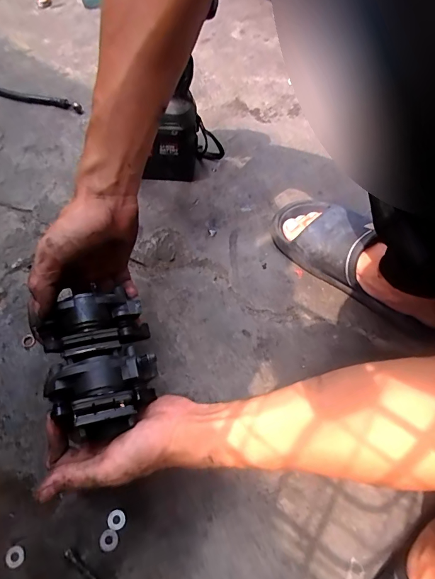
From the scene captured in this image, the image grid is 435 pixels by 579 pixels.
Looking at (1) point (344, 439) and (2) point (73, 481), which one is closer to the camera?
(1) point (344, 439)

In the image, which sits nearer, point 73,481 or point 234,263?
point 73,481

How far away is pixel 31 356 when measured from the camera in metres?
0.460

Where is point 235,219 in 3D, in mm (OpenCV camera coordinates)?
(27, -109, 581)

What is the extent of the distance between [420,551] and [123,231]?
0.420 m

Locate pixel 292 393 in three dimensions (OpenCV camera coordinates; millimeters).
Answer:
(60, 84, 305)

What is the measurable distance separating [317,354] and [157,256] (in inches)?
10.29

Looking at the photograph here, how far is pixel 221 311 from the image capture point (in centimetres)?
50.7

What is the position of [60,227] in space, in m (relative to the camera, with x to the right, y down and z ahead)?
(-0.135, -0.054, 0.316)

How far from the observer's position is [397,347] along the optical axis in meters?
0.510

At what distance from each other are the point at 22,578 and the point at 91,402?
0.704ft

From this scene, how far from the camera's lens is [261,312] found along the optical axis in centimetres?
51.4

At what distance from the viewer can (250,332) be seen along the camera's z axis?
1.635 feet

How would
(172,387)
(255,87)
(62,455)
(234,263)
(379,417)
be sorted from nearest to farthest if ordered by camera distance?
1. (379,417)
2. (62,455)
3. (172,387)
4. (234,263)
5. (255,87)

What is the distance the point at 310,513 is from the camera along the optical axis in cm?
41.1

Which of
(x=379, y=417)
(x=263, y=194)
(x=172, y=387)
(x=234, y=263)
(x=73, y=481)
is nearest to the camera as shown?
(x=379, y=417)

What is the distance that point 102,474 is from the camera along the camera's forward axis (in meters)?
0.296

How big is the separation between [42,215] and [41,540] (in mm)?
419

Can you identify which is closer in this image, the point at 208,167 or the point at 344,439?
the point at 344,439

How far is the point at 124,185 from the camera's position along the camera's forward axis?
1.124 feet

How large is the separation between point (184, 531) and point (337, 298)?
0.343 m

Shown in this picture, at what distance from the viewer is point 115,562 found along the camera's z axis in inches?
14.72

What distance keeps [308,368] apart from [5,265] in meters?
0.437
